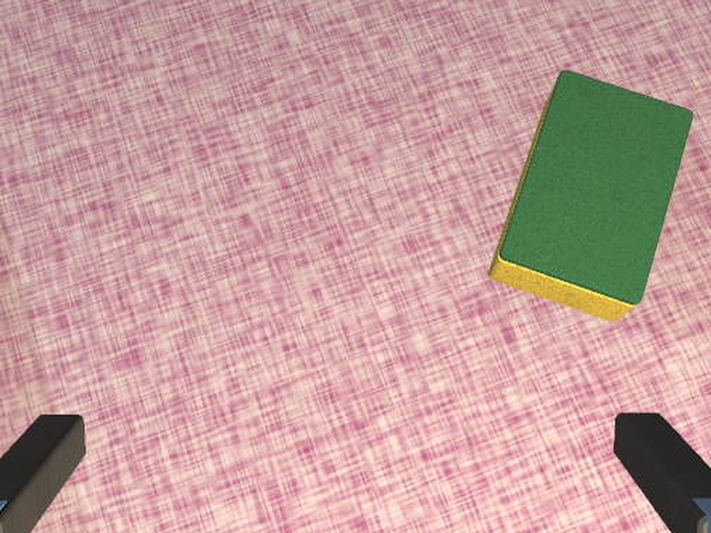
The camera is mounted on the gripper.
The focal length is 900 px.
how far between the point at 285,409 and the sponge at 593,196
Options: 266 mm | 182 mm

182 mm

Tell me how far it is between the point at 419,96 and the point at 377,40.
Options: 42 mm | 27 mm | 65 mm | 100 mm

42 mm

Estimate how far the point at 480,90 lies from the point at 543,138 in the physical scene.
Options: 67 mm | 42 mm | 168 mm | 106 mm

67 mm

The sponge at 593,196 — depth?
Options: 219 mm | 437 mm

437 mm

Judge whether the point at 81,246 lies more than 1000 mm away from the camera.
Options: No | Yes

No

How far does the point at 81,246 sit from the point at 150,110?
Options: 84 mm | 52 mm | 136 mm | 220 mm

84 mm

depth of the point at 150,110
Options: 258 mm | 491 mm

491 mm

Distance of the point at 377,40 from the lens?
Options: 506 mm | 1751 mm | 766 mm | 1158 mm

506 mm

